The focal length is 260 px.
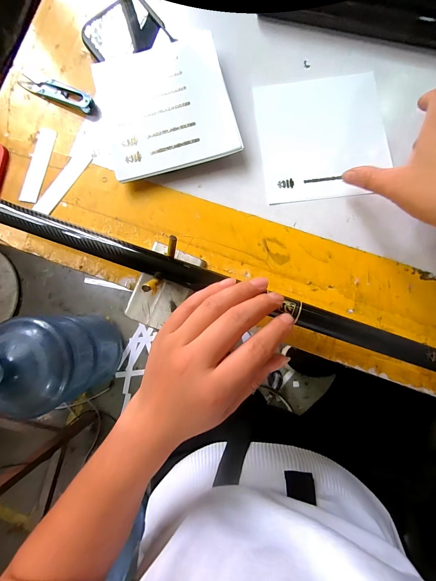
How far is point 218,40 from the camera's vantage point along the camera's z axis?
277 millimetres

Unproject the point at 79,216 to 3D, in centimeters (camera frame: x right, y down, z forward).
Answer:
(-14.8, -7.9, 27.8)

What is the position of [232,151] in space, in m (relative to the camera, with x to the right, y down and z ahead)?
(0.015, -0.140, 0.263)

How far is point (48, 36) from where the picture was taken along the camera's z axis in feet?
0.990

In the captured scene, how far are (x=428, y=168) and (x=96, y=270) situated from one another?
298 millimetres

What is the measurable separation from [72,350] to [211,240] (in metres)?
0.600

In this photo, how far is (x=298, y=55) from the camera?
0.938 feet

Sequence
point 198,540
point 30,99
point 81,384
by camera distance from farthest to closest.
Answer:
point 81,384 → point 30,99 → point 198,540

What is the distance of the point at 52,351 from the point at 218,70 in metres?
0.678

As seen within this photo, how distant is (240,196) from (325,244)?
0.330ft

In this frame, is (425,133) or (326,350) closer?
(425,133)

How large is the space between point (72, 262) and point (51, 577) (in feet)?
0.900

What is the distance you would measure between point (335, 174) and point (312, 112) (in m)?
0.070

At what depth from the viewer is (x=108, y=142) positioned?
0.284 metres

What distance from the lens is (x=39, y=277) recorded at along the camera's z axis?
101.3cm

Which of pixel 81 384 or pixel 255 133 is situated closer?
pixel 255 133

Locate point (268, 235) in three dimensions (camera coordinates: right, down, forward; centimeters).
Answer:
(5.1, -5.6, 26.6)

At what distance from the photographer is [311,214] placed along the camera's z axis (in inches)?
10.51

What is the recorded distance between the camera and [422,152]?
0.633 ft

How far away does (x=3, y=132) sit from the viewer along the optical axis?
0.296 m

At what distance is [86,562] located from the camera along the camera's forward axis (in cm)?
22.7

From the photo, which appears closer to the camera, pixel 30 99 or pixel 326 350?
pixel 326 350

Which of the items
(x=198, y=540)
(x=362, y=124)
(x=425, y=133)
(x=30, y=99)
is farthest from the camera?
(x=30, y=99)
